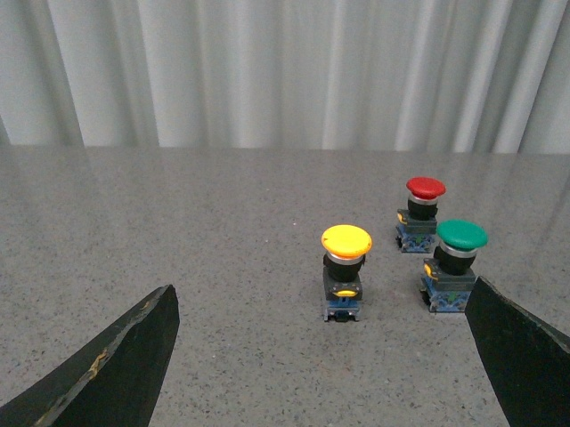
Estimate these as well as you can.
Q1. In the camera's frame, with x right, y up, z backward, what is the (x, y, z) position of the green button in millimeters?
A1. (140, -13, -280)

